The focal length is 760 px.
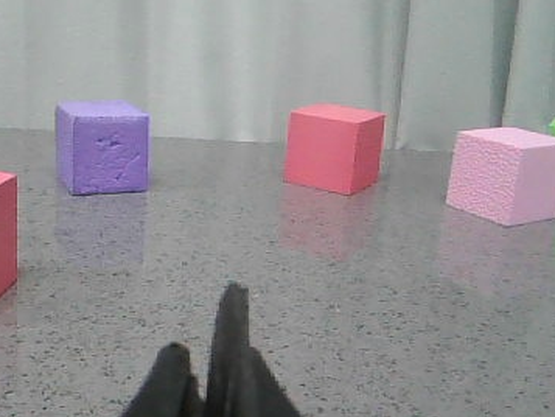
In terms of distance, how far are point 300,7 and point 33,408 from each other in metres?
0.556

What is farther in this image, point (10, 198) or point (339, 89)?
point (339, 89)

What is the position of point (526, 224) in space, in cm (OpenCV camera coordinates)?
(18.6, 1.3, 59.3)

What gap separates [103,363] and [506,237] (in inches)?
13.13

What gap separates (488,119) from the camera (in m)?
0.816

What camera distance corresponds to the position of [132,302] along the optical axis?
39.7 cm

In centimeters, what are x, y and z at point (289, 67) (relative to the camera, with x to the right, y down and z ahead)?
(1.2, -14.2, 77.9)

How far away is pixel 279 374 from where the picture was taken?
339 mm

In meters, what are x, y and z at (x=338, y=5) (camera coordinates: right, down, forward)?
(0.059, -0.200, 0.765)

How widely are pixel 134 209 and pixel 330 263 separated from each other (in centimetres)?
15.8

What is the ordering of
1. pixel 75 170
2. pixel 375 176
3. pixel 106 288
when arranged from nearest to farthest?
pixel 106 288 → pixel 75 170 → pixel 375 176

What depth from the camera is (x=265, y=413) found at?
0.292 feet

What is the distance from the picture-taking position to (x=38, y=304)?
0.384 m

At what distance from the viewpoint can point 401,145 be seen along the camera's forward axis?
81.4 cm

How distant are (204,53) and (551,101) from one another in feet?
1.199

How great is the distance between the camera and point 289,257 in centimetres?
48.0

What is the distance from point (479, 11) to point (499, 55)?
0.053 metres

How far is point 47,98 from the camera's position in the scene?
76.0 cm

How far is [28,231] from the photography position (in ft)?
1.587

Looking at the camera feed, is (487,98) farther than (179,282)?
Yes

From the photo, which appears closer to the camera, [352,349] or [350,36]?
[352,349]

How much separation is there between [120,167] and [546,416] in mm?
357

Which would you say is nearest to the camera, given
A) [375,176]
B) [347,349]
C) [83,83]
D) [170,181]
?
[347,349]
